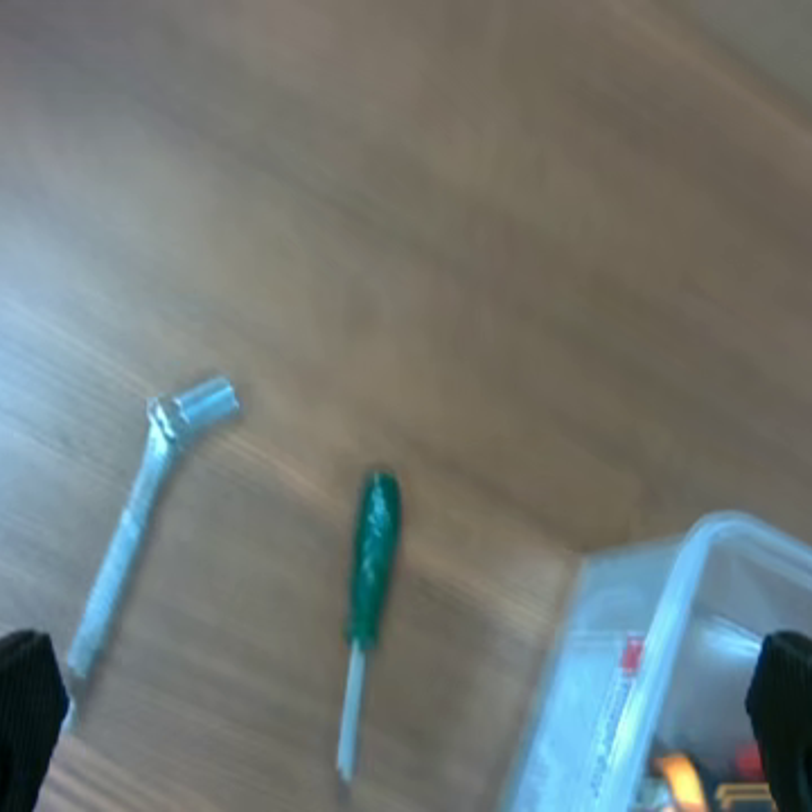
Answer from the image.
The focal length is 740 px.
Relative to the end effector, the green-handled screwdriver at pixel (377, 522) falls on the left.
Only counting the approach direction, the green-handled screwdriver at pixel (377, 522) is forward of the fingertip plane by 19.7 cm.
